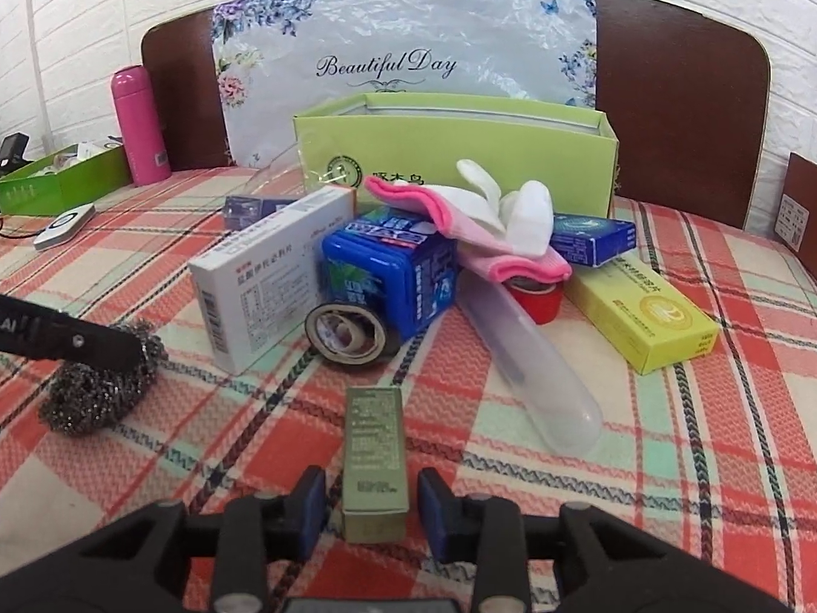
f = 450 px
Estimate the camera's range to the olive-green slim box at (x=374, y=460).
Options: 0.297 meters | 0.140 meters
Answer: 0.140 meters
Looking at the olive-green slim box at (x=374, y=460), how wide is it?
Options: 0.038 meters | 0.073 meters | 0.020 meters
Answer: 0.020 meters
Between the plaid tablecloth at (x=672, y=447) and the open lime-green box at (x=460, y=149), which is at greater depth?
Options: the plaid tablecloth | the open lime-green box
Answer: the open lime-green box
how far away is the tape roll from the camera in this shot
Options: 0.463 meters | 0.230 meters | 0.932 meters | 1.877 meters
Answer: 0.230 meters
